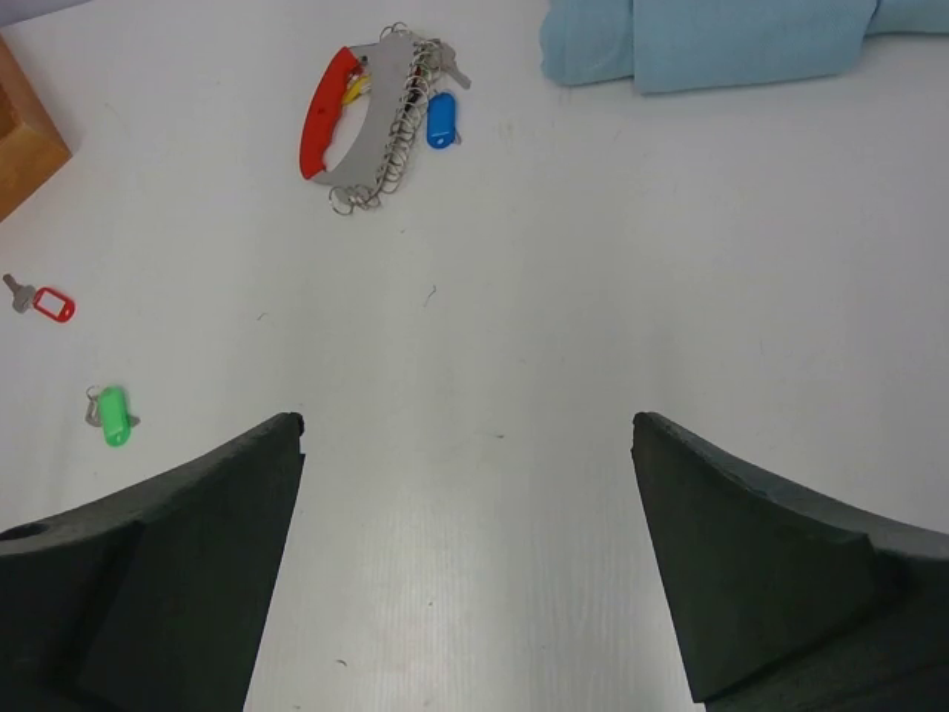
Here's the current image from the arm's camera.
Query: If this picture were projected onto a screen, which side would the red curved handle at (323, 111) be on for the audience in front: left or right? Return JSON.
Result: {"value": "left"}
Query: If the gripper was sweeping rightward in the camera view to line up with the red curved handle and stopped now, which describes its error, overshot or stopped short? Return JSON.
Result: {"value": "overshot"}
